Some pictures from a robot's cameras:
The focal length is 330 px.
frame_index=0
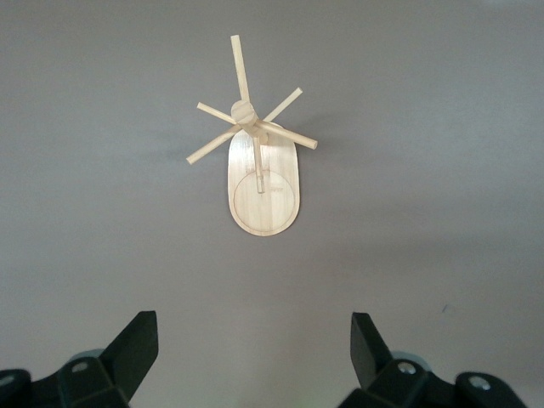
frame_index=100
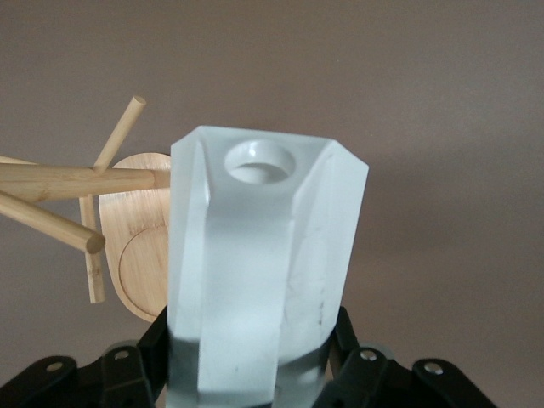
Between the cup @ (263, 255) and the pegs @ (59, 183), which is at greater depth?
the pegs
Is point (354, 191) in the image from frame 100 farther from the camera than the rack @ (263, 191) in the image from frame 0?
no
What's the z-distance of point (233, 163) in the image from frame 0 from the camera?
63 centimetres
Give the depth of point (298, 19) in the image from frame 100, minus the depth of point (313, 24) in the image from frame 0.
-21 centimetres
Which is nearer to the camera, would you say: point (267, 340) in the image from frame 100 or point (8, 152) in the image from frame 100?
point (267, 340) in the image from frame 100
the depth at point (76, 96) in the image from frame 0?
64 centimetres
